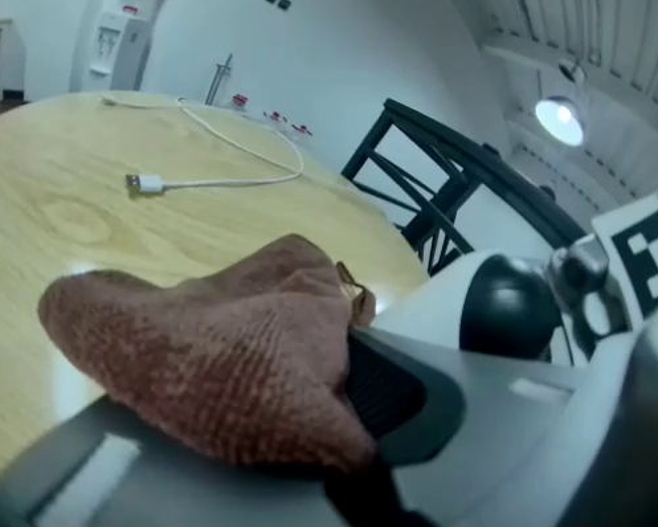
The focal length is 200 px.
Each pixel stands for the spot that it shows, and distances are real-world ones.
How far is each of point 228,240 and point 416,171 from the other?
2.88 metres

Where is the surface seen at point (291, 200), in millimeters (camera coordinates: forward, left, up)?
(209, 41, 69)

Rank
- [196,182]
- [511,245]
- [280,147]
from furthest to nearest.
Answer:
[511,245] > [280,147] > [196,182]

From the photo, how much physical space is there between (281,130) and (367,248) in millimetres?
1755

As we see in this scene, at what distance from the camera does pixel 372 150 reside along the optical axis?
0.70m

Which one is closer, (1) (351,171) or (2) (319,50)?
(1) (351,171)

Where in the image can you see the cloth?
(208, 336)

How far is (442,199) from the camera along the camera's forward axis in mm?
1283

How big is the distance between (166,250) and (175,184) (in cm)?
6.5

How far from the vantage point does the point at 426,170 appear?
245.3 centimetres

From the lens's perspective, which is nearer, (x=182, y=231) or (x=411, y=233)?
(x=182, y=231)

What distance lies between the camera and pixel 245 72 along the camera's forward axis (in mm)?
1036

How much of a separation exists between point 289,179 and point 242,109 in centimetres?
161.1

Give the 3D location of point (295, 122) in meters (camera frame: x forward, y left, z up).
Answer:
(1.506, 0.306, 1.269)

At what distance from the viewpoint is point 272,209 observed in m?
0.18

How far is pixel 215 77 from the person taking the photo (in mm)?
982

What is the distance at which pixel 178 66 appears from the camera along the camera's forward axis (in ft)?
2.63

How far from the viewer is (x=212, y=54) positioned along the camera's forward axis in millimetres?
838
